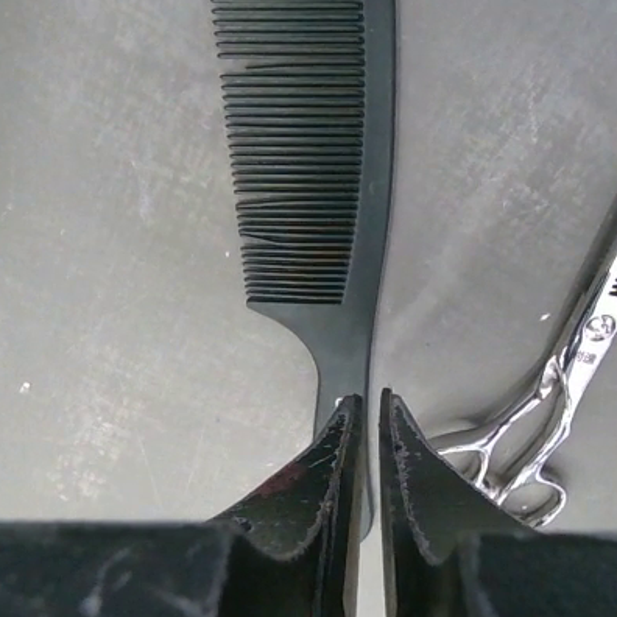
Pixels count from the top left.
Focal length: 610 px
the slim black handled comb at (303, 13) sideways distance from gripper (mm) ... left: 13
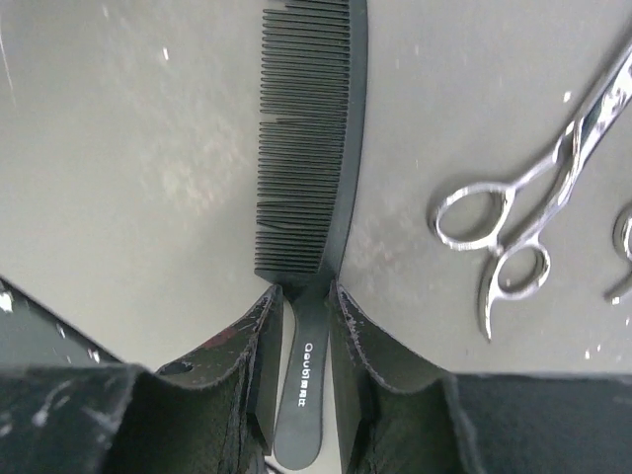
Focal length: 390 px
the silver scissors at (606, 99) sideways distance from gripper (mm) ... right: 109
